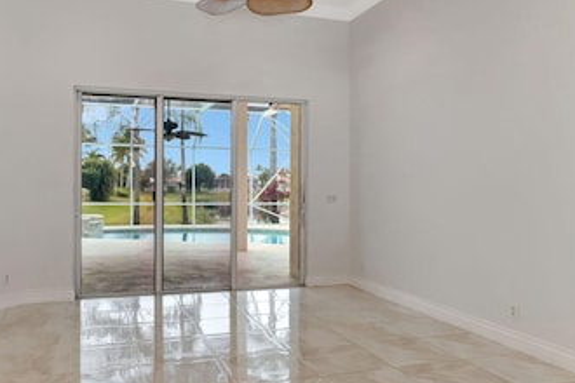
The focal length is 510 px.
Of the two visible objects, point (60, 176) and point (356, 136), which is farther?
point (356, 136)

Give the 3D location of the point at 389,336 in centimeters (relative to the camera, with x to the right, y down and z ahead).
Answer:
(85, 123, 432)

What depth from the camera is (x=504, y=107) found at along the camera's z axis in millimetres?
4126

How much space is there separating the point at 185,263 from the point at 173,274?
692 mm

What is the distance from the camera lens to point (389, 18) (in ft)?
18.6

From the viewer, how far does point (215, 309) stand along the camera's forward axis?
17.2 ft

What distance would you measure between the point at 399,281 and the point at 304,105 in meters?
2.45

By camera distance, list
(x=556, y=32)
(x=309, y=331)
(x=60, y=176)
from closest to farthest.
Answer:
(x=556, y=32)
(x=309, y=331)
(x=60, y=176)

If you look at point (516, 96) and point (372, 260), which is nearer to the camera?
point (516, 96)

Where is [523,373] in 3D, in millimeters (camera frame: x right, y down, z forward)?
(1583, 1230, 3513)

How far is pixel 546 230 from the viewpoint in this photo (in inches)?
147

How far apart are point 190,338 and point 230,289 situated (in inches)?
74.0

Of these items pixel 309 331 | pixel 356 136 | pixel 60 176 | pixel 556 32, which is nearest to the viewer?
pixel 556 32

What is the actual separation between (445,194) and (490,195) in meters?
0.58

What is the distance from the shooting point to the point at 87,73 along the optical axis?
5.46 meters

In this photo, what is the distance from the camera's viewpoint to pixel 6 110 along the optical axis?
504 centimetres

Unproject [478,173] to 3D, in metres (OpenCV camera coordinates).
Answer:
(1.61, -0.16, 4.40)

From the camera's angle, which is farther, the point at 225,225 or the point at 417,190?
the point at 225,225

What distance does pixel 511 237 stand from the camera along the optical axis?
4058mm

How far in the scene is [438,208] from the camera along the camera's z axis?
16.1ft

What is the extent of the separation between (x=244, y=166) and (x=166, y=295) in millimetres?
3456

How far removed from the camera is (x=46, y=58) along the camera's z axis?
5289 millimetres

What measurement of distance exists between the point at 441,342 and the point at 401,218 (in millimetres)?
1595
